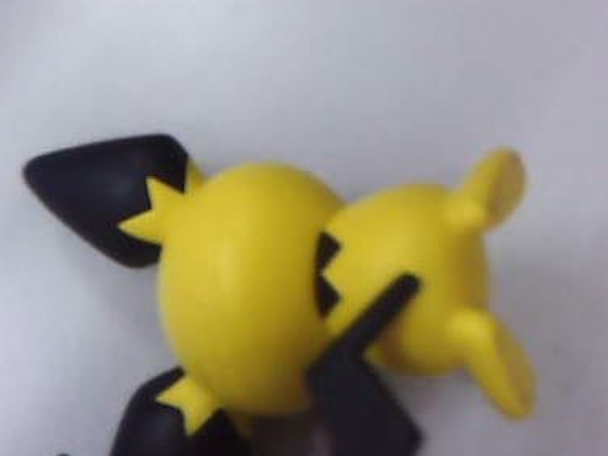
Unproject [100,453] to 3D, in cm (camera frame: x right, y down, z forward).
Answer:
(-3.1, 3.4, 11.2)

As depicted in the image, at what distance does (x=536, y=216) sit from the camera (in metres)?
0.114

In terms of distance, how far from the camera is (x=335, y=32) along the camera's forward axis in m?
0.129

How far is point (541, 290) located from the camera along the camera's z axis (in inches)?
4.37

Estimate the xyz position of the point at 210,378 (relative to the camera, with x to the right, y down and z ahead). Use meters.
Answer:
(-0.012, 0.019, 0.091)

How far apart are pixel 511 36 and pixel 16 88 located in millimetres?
91

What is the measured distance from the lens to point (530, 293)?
11.1cm

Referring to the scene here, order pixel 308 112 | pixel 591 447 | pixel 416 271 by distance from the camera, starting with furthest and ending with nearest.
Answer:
pixel 308 112, pixel 591 447, pixel 416 271

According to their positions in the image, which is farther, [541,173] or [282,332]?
[541,173]

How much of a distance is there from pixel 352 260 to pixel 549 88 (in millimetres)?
55

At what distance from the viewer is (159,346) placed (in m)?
0.116

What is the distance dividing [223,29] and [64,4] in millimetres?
34

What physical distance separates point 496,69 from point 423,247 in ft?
0.171

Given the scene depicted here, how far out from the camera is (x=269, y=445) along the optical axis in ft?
0.359

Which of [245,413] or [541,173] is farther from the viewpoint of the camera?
[541,173]

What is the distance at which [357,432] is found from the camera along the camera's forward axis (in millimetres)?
73

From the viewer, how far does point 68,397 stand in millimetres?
115

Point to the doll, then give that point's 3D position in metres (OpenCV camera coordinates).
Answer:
(300,287), at (-0.001, 0.007, 0.088)
